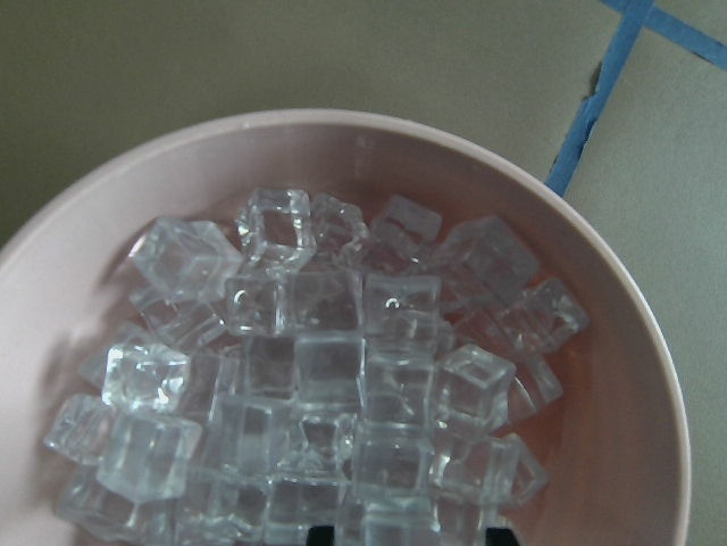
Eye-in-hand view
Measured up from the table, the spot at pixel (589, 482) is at 0.065 meters.
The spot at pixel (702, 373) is 0.000 meters above the table.
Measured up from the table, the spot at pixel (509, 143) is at 0.000 meters.
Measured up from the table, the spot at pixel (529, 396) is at 0.055 meters.
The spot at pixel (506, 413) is 0.054 meters above the table.
